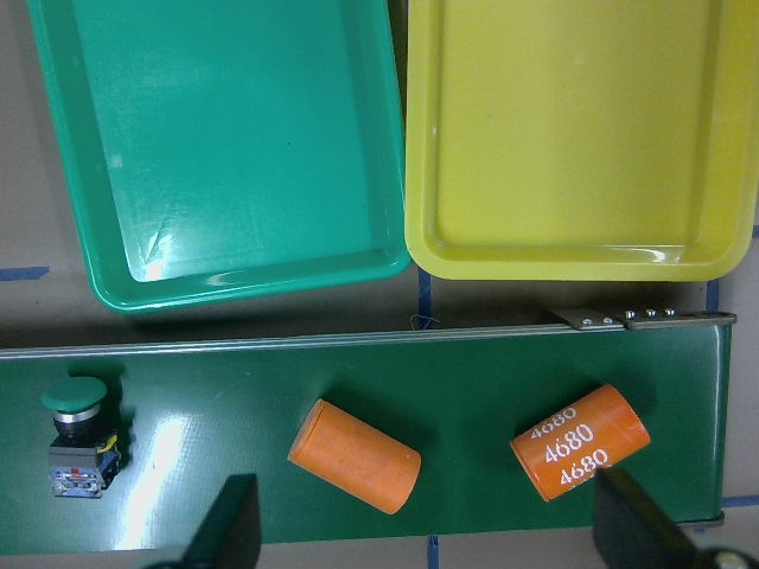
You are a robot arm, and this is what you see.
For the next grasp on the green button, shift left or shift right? Left!
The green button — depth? 38 centimetres or so.
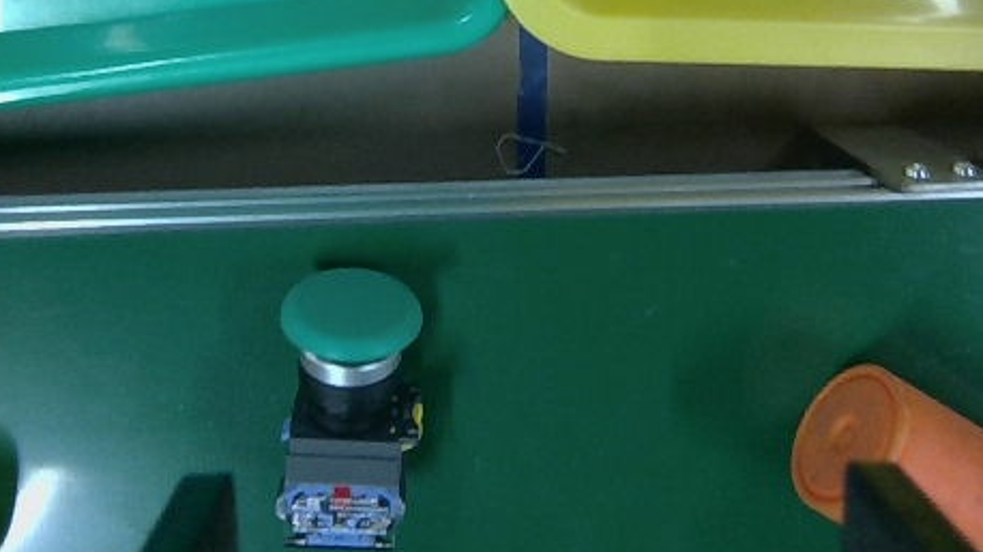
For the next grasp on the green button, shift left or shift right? Left!
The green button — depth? 28 centimetres or so.
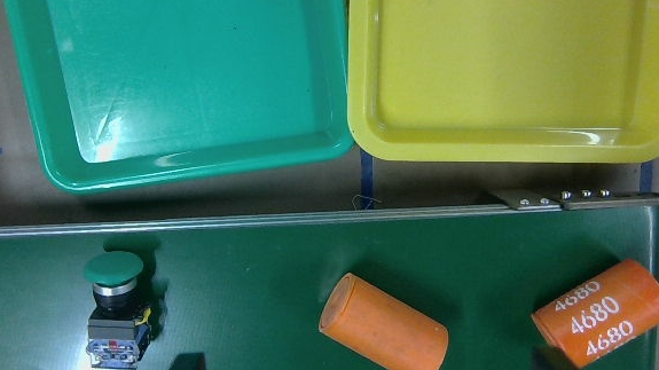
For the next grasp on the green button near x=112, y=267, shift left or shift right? Left!
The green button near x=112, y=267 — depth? 38 centimetres or so.
